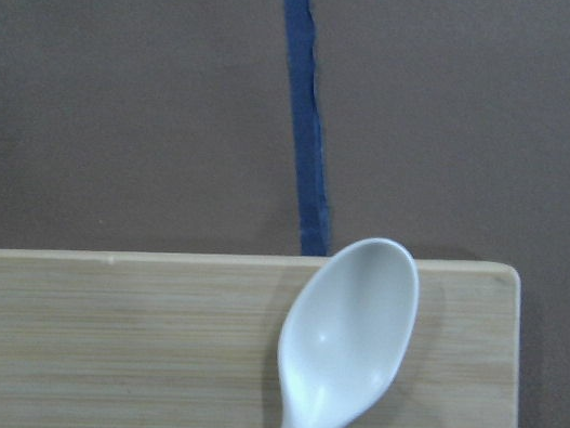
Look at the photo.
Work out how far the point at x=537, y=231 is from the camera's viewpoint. Its depth is about 6.4 inches.
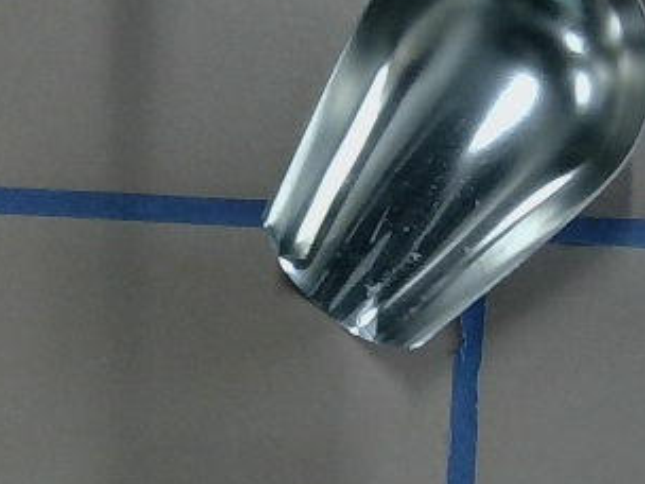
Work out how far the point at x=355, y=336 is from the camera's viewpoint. Its depth is about 13.9 inches.
